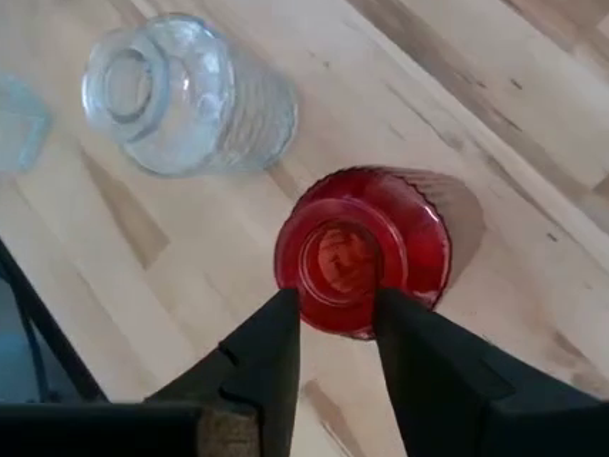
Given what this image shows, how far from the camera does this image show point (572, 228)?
8.12 inches

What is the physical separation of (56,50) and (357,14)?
226 mm

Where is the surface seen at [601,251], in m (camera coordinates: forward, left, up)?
(0.203, -0.131, -0.010)

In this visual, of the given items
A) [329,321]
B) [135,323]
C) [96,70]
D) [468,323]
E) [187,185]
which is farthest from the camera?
[135,323]

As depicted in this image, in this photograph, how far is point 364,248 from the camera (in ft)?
0.38

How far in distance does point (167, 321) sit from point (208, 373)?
10.18 inches

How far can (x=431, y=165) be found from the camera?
0.23m

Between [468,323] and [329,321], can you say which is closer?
[329,321]

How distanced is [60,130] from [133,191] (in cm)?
8.1

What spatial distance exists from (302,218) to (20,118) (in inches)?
11.87

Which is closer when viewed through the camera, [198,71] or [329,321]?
[329,321]

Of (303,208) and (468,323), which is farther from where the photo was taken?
(468,323)

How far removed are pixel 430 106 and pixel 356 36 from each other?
0.05 m

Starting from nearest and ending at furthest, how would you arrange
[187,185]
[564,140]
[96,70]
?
[96,70]
[564,140]
[187,185]

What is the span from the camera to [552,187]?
0.21 metres

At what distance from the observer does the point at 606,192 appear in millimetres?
200

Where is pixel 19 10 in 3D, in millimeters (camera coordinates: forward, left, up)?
(341, 213, 163)

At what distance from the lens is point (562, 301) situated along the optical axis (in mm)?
211

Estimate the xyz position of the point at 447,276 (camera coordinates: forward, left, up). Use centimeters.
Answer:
(12.2, -3.8, -1.3)

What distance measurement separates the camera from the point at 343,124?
0.25 meters

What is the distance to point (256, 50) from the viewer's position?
263 millimetres

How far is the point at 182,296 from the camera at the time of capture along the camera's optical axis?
0.30 m
